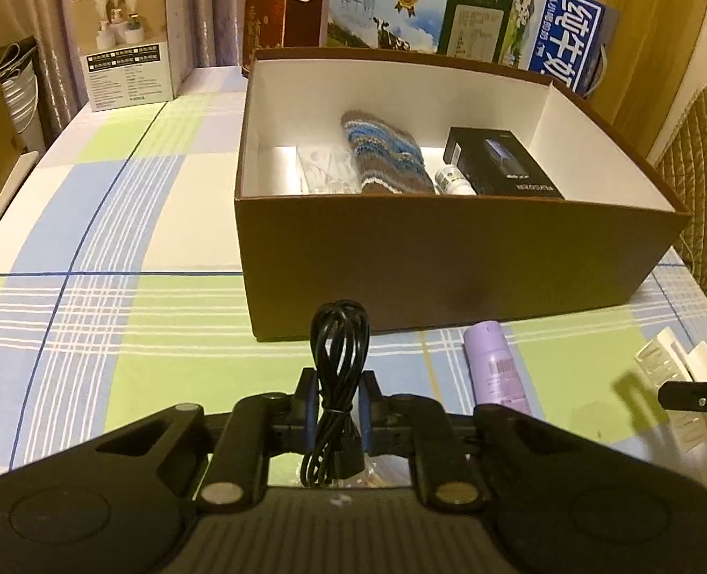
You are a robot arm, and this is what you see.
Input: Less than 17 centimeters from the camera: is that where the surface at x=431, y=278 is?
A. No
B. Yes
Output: A
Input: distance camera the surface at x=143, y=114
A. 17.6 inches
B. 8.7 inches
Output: A
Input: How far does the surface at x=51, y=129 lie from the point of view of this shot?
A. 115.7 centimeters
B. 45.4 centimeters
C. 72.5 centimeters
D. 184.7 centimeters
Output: A
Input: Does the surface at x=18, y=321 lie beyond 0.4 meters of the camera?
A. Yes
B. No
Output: B
